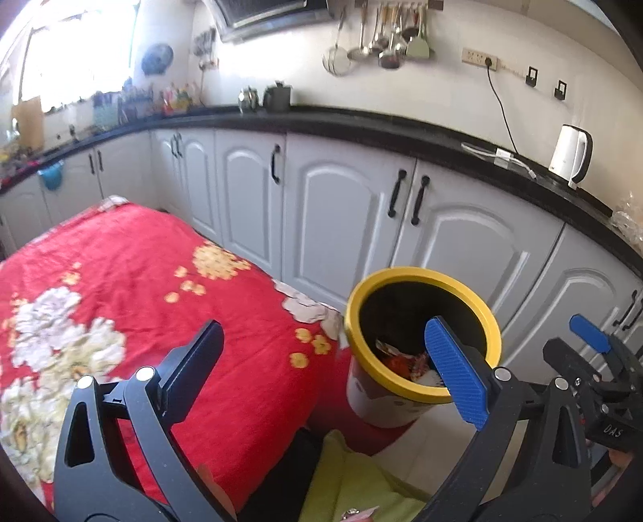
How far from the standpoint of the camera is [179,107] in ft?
4.560

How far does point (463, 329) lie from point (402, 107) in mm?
960

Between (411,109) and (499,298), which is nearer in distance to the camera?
(499,298)

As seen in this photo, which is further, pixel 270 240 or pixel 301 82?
pixel 301 82

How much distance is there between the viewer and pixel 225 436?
151 mm

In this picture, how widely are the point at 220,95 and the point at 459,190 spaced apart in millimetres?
1774

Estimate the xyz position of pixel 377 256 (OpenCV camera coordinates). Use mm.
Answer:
(158, 1, 686)

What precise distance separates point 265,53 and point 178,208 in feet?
3.663

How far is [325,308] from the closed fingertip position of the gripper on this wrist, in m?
0.176

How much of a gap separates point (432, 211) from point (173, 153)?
130.4 centimetres

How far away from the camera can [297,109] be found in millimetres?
1194

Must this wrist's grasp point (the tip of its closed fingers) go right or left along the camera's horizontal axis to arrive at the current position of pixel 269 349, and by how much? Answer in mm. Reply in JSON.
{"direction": "left", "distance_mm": 51}

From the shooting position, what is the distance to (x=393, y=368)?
0.394 metres

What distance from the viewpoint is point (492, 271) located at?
0.500m

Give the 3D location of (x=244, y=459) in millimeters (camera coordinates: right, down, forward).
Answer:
(-61, 163, 141)

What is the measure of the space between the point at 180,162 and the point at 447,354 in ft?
4.621

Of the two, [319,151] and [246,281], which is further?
[319,151]

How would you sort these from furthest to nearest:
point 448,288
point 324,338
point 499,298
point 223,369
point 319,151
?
point 319,151
point 499,298
point 448,288
point 324,338
point 223,369

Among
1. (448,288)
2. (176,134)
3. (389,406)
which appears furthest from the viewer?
(176,134)

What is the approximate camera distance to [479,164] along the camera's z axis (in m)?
0.409

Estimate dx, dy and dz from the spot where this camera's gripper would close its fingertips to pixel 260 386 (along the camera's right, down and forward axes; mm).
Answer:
(-55, 83, 67)

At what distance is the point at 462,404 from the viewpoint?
6.7 cm

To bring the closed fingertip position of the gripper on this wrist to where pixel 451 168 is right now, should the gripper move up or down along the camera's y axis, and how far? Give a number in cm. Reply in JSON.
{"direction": "up", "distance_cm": 22.7}

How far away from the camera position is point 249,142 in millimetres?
767

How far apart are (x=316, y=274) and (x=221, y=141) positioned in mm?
641

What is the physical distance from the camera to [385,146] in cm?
52.3

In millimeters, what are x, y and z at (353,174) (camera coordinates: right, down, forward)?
(83, -212, 617)
